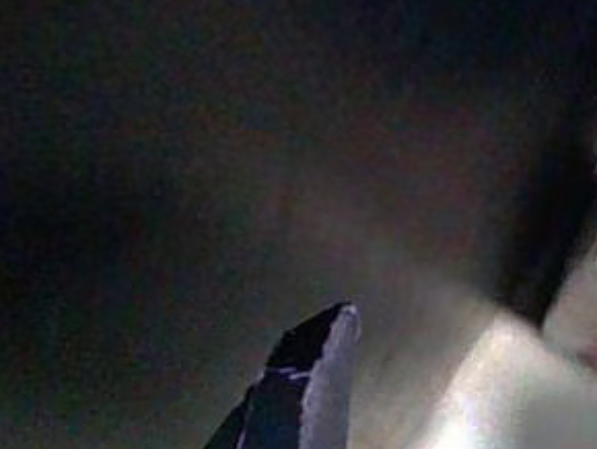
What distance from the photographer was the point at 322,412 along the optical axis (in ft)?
0.297

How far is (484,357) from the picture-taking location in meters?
0.668

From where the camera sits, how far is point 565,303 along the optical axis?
0.563m

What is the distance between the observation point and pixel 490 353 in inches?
26.40
